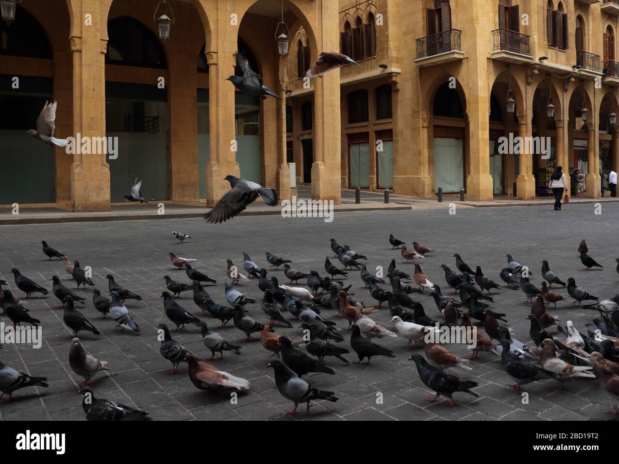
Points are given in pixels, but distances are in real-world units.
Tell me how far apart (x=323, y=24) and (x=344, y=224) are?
433 inches

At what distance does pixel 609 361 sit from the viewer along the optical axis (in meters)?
3.97

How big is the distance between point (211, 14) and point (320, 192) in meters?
8.30

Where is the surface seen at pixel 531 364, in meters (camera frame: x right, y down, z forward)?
(1.62, 0.97, 4.31)

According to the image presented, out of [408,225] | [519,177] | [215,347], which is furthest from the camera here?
[519,177]

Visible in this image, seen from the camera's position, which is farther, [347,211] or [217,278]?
[347,211]

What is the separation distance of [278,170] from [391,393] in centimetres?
2412

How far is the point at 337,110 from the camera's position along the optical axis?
84.0 ft

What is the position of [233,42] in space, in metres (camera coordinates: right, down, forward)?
(-2.90, -7.21, 22.44)

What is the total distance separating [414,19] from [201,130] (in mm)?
14533

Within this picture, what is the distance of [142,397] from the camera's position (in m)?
4.19

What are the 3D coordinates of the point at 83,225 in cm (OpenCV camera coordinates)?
(-651, -19, 1696)

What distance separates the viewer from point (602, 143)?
146 ft

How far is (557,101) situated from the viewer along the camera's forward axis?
36.2 meters

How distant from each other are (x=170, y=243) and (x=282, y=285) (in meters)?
6.37

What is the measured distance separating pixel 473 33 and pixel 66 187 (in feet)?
69.2

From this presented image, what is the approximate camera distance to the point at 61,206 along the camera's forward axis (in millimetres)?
22559

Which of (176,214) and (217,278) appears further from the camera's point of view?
(176,214)

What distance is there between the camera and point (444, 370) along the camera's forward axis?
470 cm

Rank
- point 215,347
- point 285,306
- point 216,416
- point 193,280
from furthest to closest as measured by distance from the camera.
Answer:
point 193,280 > point 285,306 > point 215,347 > point 216,416

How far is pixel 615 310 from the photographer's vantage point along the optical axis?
5.42 m

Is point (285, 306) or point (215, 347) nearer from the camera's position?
point (215, 347)

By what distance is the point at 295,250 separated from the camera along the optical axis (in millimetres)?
11999
